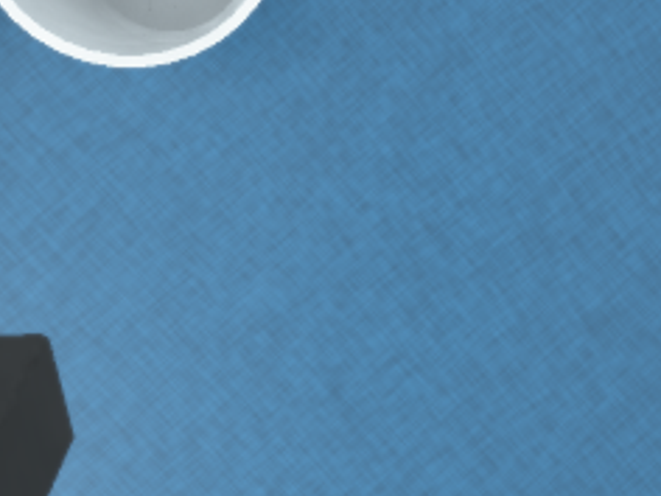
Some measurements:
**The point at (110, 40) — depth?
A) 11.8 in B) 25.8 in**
A

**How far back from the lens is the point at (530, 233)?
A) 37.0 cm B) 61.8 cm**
A

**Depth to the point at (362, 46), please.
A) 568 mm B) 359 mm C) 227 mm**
B

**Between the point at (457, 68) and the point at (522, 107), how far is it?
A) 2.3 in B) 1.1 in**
B

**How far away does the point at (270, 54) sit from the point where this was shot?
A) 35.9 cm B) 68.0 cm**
A

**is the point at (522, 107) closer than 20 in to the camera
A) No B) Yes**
B

